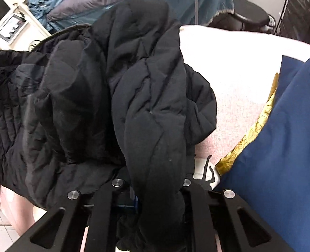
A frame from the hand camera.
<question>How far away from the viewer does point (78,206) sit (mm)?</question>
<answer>approximately 61 millimeters</answer>
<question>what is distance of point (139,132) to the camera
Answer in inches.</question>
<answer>approximately 3.2 inches</answer>
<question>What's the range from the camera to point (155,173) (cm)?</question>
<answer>approximately 7.6 centimeters</answer>
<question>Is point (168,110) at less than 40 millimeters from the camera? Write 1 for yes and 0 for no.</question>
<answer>0</answer>
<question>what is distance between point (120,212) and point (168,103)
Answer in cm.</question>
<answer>approximately 7.0 centimeters</answer>
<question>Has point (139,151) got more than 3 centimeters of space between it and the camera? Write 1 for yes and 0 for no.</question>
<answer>1</answer>
